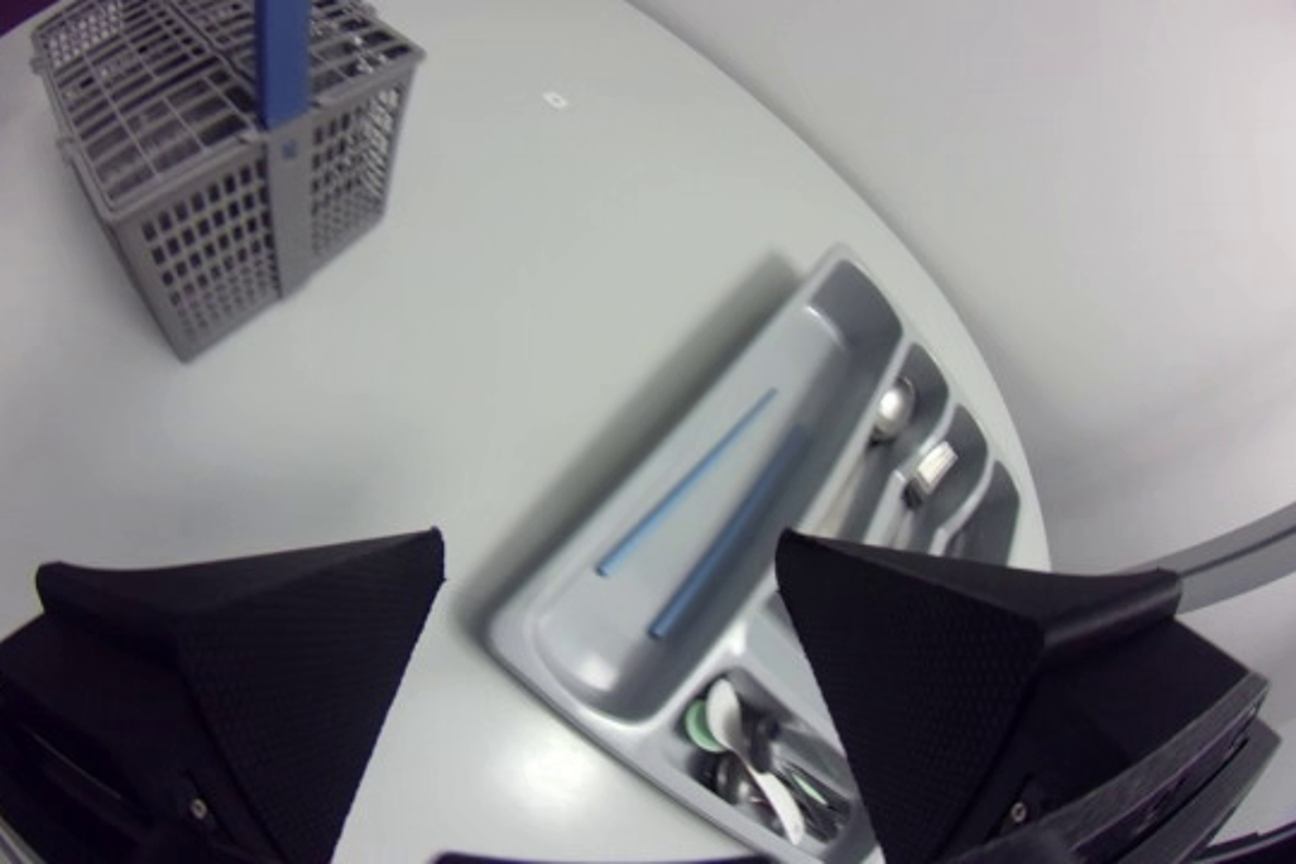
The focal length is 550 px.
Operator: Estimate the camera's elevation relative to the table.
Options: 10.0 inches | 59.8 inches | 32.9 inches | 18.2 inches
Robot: 10.0 inches
